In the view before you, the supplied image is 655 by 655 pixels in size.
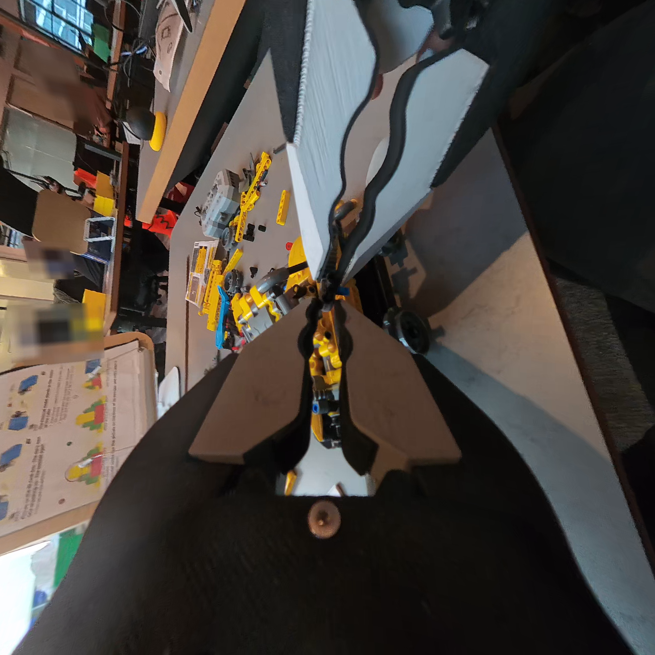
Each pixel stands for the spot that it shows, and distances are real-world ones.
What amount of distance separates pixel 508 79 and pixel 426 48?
0.124 feet

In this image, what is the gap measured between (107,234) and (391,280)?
226.4 cm

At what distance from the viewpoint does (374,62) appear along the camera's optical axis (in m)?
0.093

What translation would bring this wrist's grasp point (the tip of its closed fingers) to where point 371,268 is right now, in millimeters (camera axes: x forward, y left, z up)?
(52, -33, 28)

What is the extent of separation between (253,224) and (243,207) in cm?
4.5

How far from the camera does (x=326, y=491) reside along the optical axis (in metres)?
0.243

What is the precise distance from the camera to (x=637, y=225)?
0.202 meters

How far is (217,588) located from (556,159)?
336mm

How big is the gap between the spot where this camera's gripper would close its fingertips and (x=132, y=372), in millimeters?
536

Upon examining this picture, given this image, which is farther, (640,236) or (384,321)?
(640,236)

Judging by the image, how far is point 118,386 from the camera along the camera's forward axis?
507 mm

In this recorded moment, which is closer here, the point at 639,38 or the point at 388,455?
the point at 388,455

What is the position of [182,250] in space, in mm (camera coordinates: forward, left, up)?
(678, 358, 189)

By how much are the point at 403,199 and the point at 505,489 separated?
0.110 metres

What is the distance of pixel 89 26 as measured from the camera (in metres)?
4.119

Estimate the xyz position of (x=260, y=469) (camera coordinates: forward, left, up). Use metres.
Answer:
(0.064, 0.016, -0.033)

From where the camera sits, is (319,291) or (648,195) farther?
(648,195)

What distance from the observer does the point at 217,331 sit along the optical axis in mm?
438

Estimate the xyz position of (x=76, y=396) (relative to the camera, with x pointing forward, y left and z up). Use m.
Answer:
(0.491, 0.448, -0.123)

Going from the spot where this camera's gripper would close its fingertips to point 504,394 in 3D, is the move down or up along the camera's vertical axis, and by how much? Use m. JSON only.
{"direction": "down", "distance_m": 0.052}

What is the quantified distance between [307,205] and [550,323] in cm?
13.4

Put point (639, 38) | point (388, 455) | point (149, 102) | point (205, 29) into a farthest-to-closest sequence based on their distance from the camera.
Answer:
point (149, 102) → point (205, 29) → point (639, 38) → point (388, 455)

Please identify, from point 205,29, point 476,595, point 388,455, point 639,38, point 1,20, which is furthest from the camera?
point 1,20

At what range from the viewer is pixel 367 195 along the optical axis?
126 mm

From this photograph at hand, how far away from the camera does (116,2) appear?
2581 millimetres

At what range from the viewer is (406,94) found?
99mm

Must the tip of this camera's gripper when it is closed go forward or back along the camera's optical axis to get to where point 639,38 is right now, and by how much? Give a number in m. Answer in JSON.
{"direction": "forward", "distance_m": 0.040}
